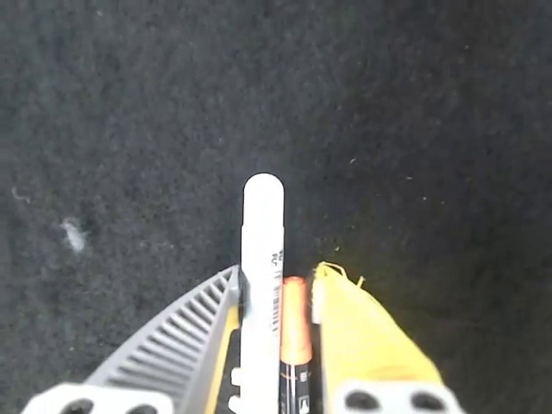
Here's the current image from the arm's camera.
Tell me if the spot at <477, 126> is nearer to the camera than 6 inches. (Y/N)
Y

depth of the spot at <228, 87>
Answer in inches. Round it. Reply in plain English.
From where the picture was taken, the spot at <228, 87> is about 4 inches away.

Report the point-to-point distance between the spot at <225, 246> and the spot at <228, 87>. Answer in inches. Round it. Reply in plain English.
The straight-line distance between the spot at <225, 246> and the spot at <228, 87> is 2 inches.

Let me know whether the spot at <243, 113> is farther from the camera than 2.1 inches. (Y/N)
Y

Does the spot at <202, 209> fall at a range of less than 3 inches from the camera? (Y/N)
N

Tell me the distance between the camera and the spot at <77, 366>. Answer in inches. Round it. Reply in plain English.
The range from the camera to the spot at <77, 366> is 5 inches.

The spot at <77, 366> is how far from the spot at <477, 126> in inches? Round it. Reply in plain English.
The spot at <77, 366> lies at a distance from the spot at <477, 126> of about 6 inches.

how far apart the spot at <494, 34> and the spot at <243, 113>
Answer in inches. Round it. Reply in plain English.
Straight-line distance, the spot at <494, 34> to the spot at <243, 113>: 3 inches.

